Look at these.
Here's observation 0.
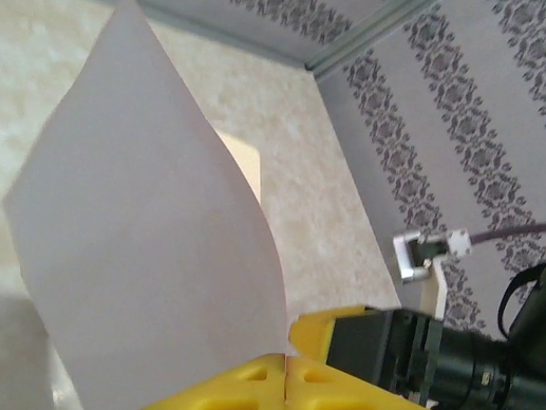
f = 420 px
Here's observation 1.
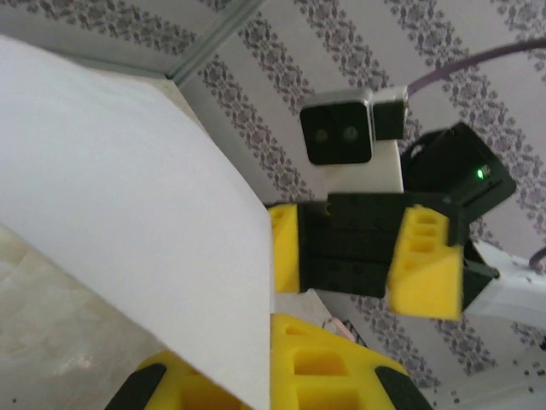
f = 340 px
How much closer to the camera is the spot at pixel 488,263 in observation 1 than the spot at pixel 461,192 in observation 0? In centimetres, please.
40.8cm

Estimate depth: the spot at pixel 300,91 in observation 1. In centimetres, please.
73.6cm

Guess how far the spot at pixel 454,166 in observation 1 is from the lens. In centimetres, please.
25.0cm

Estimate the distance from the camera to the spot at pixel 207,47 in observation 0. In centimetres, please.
57.6cm

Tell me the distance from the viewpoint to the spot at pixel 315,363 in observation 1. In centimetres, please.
7.4cm

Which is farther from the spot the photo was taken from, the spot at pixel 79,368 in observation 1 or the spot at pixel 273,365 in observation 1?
the spot at pixel 79,368 in observation 1

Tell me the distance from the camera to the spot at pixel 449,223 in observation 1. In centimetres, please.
16.0cm

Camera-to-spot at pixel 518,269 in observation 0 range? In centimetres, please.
66.7cm

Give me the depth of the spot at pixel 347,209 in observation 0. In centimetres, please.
70.7cm

